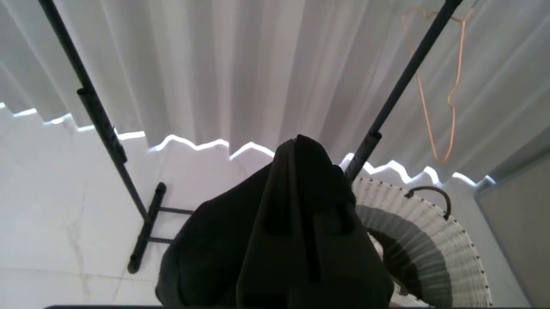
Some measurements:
[request] What's the camera's distance to the spot at (363, 78)?
[a] 3.9 m
[b] 1.2 m
[c] 2.6 m
[d] 1.8 m
[reply] b
[request] What's the camera's distance to the spot at (485, 31)?
[a] 0.3 m
[b] 1.0 m
[c] 0.6 m
[reply] b
[request] What's the camera's distance to the spot at (88, 155)?
[a] 0.6 m
[b] 1.4 m
[reply] b
